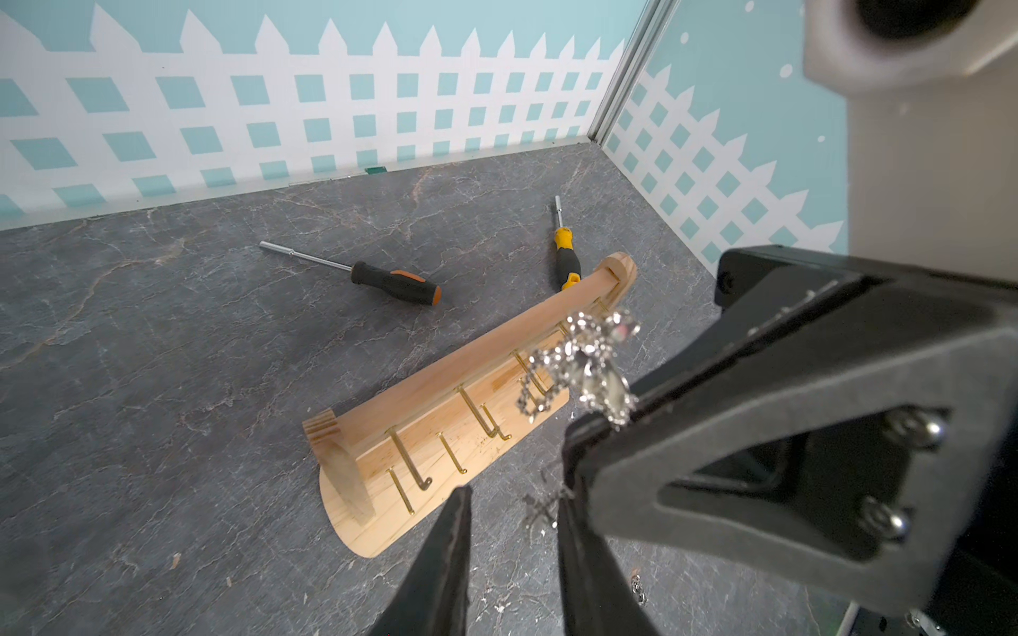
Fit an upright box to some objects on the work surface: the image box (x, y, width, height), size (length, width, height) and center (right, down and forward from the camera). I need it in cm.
black yellow screwdriver: [259, 241, 183, 64]; [20.0, 2.2, 3.1]; [-17.5, -4.7, 39.4] cm

